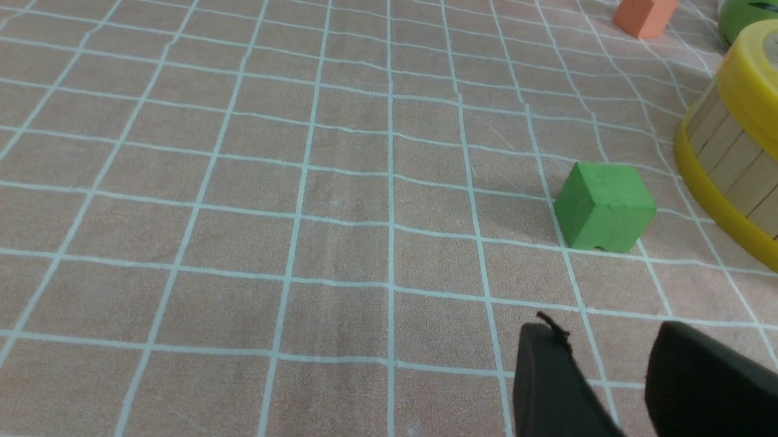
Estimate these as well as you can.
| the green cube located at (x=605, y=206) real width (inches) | 2.1 |
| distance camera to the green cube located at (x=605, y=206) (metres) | 0.262 |
